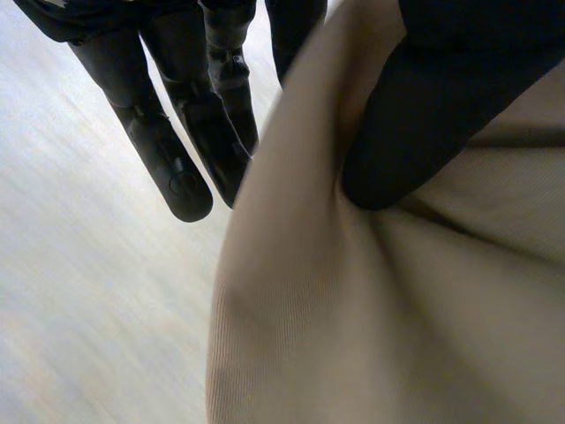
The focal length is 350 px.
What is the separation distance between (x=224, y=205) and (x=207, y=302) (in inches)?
6.23

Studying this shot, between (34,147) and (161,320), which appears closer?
(161,320)

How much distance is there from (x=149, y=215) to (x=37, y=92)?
33.8 centimetres

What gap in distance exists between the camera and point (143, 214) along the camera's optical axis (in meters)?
0.532

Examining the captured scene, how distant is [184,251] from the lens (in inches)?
20.15

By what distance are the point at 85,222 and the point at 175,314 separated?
0.199m

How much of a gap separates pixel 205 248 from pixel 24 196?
11.28 inches

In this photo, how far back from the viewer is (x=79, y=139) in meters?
0.585

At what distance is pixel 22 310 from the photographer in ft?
1.451

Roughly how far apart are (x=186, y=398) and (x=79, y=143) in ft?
1.453

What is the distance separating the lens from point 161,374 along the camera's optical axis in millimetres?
428

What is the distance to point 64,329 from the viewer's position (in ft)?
1.436

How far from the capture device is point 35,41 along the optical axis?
68.7 cm

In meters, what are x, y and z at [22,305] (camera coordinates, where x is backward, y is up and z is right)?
(-0.445, -0.117, -0.338)

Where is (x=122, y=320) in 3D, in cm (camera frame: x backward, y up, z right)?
(-45.3, -13.8, -21.2)

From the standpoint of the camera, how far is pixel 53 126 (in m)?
0.590

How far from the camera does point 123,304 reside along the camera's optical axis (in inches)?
18.21

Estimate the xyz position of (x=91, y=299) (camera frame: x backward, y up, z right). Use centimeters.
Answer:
(-46.0, -11.2, -25.7)

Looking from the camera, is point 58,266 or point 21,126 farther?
point 21,126

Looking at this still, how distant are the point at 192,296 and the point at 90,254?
15.8 centimetres
